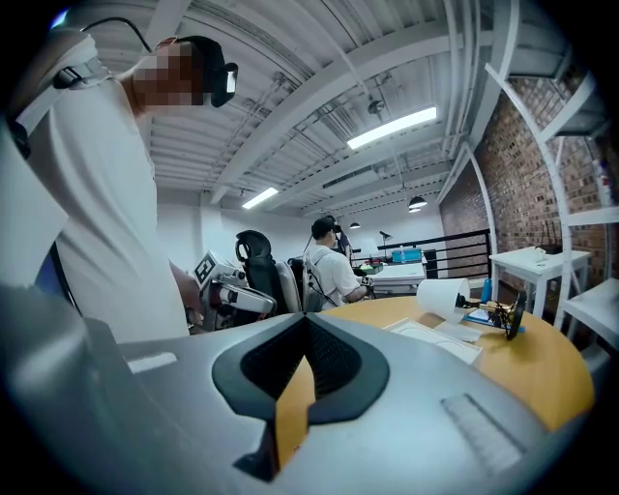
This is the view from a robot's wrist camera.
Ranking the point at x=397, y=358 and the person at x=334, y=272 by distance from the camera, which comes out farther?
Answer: person at x=334, y=272
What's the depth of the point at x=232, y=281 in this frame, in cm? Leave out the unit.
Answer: 27.9
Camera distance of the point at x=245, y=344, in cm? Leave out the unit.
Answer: 6.0
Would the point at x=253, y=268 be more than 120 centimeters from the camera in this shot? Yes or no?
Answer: No.
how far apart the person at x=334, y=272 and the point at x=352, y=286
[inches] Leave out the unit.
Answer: 5.9
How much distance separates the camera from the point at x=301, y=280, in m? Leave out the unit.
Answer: 1.014
